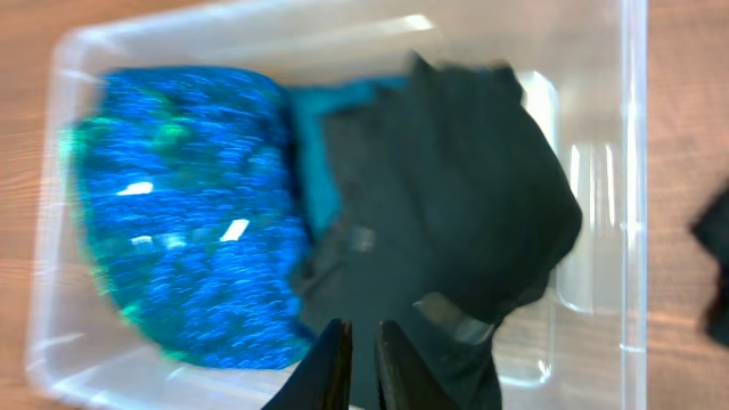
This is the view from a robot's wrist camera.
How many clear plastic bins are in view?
One bin
How far away from the viewer does the surface at column 391, row 245 sit, in inches? Return JSON.
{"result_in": 7.6}
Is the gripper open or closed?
The gripper is slightly open, with a narrow gap between its two fingertips.
Of the black garment at column 457, row 195 and the surface at column 22, row 224, which is a longer way from the camera? Return JSON.
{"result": "surface at column 22, row 224"}
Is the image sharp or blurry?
The image is blurry, with the items in the bin looking soft and smeared.
